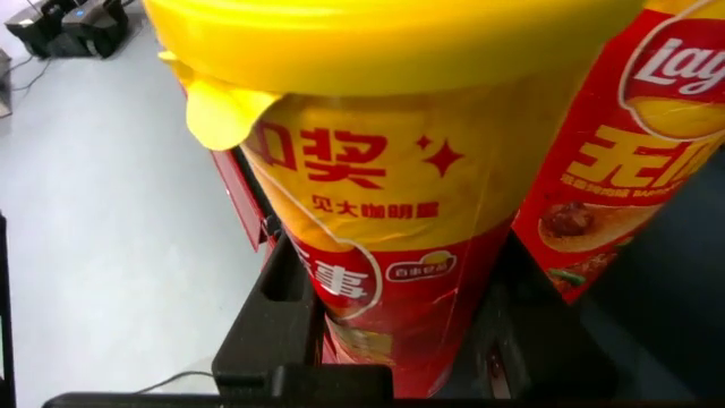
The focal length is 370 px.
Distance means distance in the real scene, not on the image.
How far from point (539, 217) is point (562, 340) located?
0.10m

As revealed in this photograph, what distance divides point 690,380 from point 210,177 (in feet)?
5.42

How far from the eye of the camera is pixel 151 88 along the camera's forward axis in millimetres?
2040

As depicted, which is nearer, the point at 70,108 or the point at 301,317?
the point at 301,317

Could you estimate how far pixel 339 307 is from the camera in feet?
0.27

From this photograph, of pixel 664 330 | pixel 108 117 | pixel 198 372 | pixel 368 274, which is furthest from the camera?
pixel 108 117

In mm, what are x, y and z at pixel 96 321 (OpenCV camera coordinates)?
(-929, 410, 1302)

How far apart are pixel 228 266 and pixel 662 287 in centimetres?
133.2

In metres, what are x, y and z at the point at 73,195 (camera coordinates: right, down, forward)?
(-1.297, -0.042, 1.666)

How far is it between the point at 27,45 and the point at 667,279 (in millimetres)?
3217

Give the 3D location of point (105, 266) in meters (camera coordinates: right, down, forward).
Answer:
(-0.982, 0.239, 1.425)

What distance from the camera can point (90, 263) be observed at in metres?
1.45

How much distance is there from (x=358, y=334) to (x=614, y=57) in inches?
4.09

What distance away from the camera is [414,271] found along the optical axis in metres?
0.07

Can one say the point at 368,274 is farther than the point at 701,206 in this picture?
No

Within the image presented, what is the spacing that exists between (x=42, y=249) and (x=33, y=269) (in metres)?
0.09

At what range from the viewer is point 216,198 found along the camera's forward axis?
1540mm

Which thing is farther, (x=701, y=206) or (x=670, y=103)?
(x=701, y=206)

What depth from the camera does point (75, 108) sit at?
204.4 centimetres

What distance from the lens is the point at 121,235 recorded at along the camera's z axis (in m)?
1.50

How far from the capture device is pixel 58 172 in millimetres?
1763

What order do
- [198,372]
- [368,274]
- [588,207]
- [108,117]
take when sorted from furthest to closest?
1. [108,117]
2. [198,372]
3. [588,207]
4. [368,274]

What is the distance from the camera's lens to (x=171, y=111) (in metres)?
1.90
